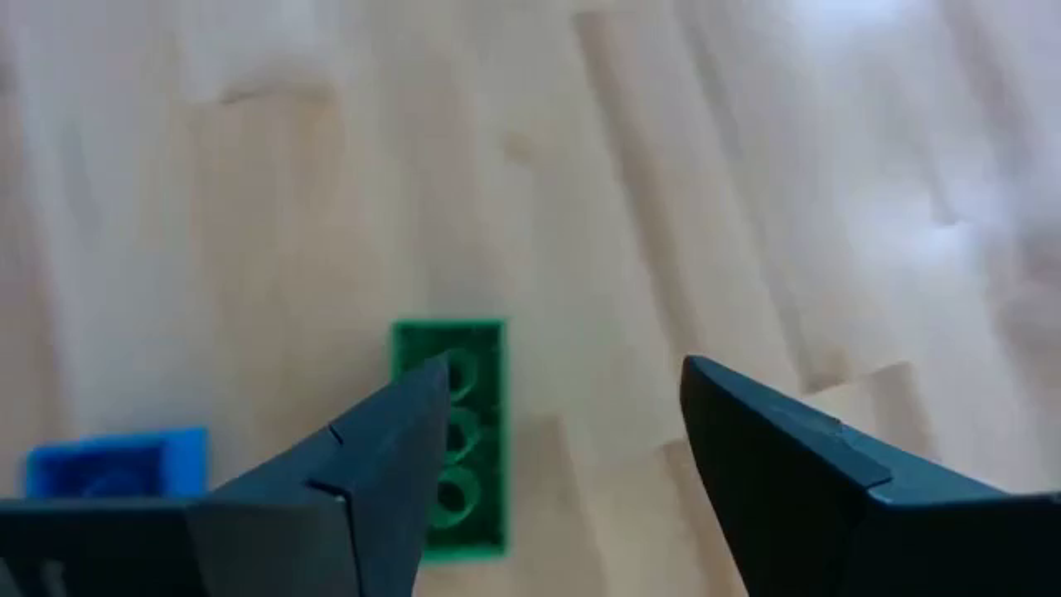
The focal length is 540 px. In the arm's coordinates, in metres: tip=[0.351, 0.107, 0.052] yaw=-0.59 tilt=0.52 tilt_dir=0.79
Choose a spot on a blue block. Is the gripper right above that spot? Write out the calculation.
Blue block: pixel (145, 465)
Spot straight below the gripper: (539, 383)
Error right in the picture ≈ -0.103 m
Error up in the picture ≈ -0.021 m
Picture right, in the arm's axes = (cos(yaw), sin(yaw)) = (cos(-0.59), sin(-0.59)) = (0.831, -0.556)
Picture up, in the arm's axes = (-sin(yaw), cos(yaw)) = (0.556, 0.831)
Move = error right × picture right + error up × picture up = -0.103 × (0.831, -0.556) + (-0.021) × (0.556, 0.831) = (-0.097, 0.040) m
New position = tip + move = (0.351, 0.107) + (-0.097, 0.040) = (0.254, 0.147) m
Length of the move = √((-0.097)² + 0.040²) = 0.105 m
Lined up (within 0.02 m)? 0.105 ≥ 0.02, so no
